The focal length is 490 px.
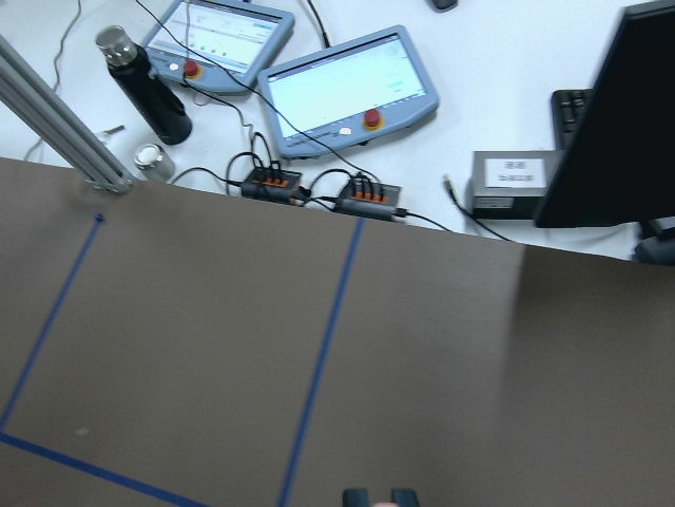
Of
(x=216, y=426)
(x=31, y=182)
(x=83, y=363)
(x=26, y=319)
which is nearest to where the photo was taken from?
(x=216, y=426)

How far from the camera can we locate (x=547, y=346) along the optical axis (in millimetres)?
567

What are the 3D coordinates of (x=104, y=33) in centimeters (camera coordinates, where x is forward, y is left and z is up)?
(74.8, 36.0, 33.6)

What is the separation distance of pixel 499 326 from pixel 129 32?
103.2cm

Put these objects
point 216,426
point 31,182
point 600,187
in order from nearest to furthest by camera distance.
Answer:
point 600,187
point 216,426
point 31,182

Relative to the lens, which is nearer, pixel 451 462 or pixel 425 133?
pixel 451 462

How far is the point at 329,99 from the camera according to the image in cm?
87.7

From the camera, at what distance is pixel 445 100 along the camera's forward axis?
33.96 inches

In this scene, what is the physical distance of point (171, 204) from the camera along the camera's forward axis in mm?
745

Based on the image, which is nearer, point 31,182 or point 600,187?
point 600,187

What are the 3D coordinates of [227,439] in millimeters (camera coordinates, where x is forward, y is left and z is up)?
(581, 133, -224)

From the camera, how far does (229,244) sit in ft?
2.291

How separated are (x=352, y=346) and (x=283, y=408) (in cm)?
11.1

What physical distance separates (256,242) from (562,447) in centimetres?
45.3

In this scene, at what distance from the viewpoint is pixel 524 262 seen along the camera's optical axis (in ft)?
2.017

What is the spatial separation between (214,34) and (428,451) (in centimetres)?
88.6

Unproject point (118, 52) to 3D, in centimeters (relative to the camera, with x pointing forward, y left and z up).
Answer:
(74.9, 33.9, 30.7)

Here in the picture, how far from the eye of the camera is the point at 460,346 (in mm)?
583

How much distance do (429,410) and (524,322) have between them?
6.09 inches

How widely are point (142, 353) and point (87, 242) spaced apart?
214mm

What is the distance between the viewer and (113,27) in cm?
75.2

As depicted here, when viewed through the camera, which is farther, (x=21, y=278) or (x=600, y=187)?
(x=21, y=278)

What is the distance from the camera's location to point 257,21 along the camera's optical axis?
99.6 cm
